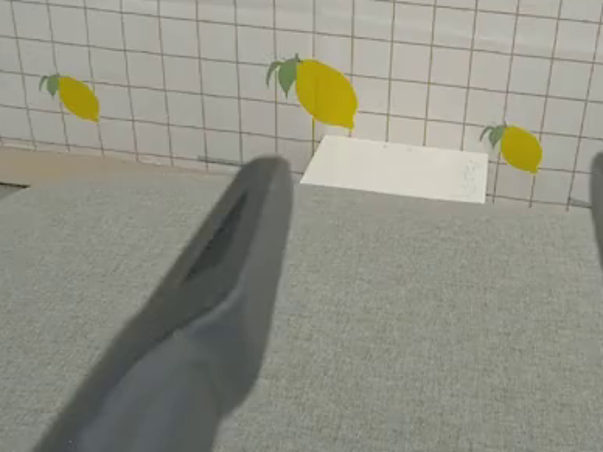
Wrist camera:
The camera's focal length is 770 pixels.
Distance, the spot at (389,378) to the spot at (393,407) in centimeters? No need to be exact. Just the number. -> 2
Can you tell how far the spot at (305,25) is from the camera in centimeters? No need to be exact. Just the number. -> 94
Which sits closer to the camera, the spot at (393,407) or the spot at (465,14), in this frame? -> spot at (393,407)
